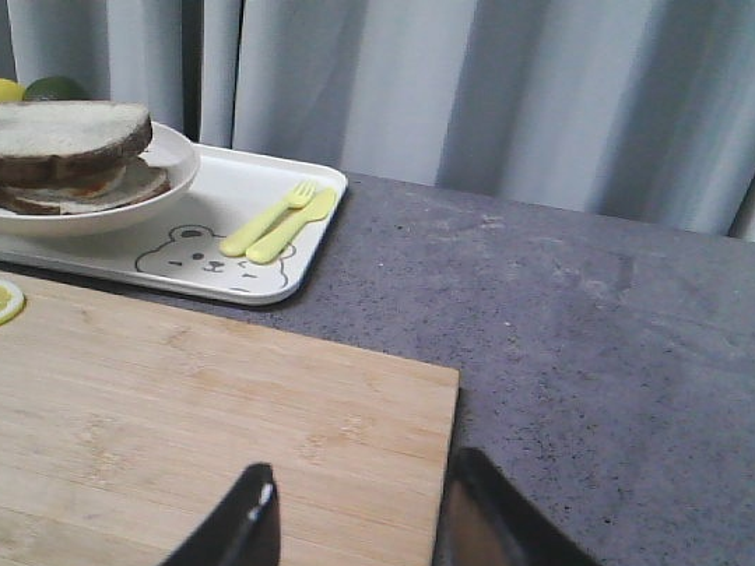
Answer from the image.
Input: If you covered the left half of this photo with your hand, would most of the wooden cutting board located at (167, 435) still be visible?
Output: no
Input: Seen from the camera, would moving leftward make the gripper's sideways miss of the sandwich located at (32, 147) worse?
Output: no
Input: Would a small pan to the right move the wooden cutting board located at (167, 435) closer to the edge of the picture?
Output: yes
